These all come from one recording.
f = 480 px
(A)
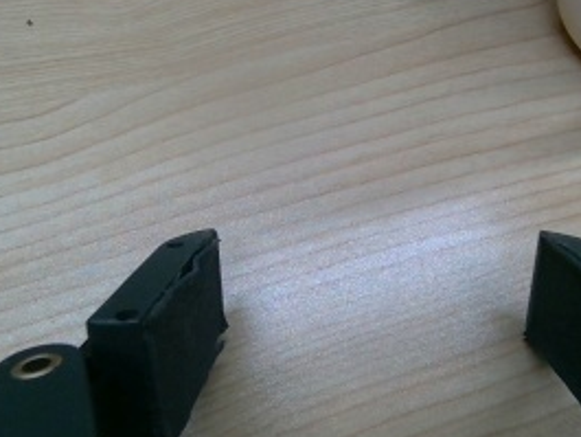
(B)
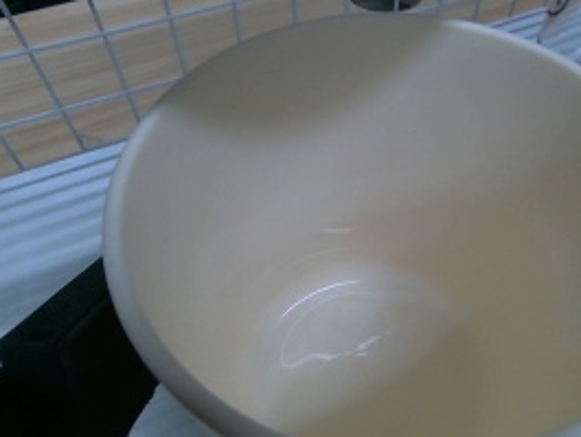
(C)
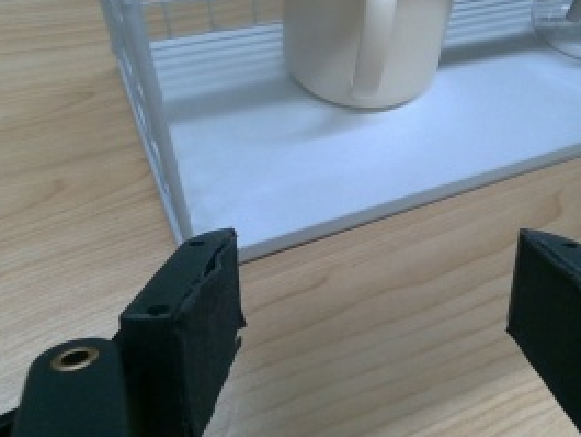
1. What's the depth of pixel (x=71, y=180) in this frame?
23.0 centimeters
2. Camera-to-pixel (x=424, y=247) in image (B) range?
12.0 centimeters
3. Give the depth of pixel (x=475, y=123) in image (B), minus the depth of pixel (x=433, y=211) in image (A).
-2.2 centimeters
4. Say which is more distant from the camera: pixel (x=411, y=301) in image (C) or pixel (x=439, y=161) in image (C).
pixel (x=439, y=161) in image (C)
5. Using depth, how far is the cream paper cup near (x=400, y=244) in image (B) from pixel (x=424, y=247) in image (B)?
0.7 centimeters
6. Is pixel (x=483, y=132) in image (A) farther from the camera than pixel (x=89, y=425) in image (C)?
yes
